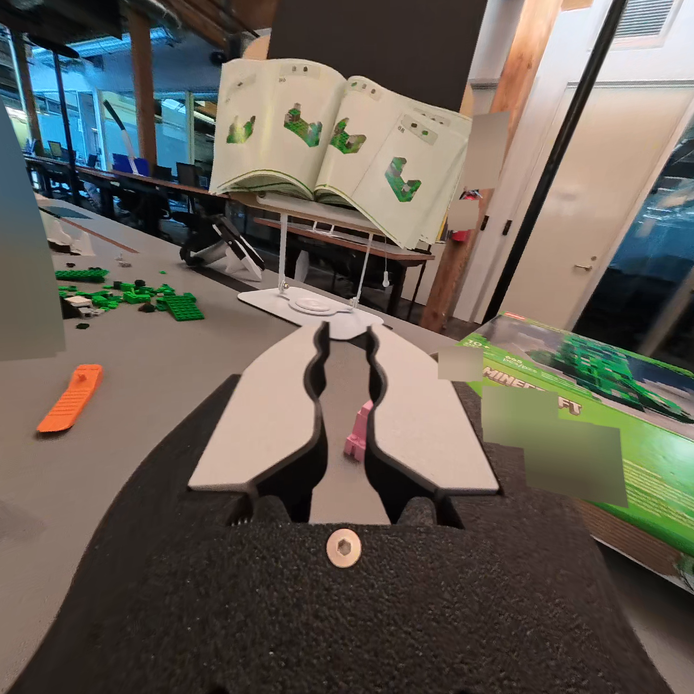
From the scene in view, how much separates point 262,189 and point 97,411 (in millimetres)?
339

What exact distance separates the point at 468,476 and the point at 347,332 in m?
0.380

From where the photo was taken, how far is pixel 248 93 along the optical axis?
1.327 ft

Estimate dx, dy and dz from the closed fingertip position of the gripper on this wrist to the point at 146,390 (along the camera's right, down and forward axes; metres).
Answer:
(-0.167, 0.046, 0.099)

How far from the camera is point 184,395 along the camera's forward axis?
244 millimetres

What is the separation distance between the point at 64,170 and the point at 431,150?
5844 millimetres

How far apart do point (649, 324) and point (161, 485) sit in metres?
4.125

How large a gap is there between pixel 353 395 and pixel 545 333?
0.866ft

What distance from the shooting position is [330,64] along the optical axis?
1.340 ft

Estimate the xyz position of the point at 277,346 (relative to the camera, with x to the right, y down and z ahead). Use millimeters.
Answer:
(-26, 0, 108)

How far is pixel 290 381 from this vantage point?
0.298 feet

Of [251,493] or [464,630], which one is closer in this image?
[464,630]

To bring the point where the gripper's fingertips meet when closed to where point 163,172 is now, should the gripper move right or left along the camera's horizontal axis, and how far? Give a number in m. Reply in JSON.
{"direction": "left", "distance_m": 2.462}

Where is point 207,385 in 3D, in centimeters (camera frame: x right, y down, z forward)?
(-12.6, 3.5, 26.3)

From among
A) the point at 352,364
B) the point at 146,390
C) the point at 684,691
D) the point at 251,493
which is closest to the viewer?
the point at 251,493

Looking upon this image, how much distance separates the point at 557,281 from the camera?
3.111 m

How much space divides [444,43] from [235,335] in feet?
1.597

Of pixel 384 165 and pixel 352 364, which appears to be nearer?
pixel 352 364

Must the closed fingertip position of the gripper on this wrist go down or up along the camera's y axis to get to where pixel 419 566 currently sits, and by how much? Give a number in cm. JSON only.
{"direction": "down", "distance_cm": 4.5}

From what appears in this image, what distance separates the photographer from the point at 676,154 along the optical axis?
251.3 cm

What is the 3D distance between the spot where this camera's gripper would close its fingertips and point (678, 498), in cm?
20.8

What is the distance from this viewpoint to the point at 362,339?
1.430 feet

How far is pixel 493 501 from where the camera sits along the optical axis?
6.1cm

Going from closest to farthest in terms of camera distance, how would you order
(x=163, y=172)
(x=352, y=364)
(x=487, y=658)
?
(x=487, y=658) → (x=352, y=364) → (x=163, y=172)

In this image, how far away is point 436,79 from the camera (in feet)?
1.327

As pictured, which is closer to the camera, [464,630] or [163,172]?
[464,630]

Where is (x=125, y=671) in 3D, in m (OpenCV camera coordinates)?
(-0.028, 0.042, 0.037)
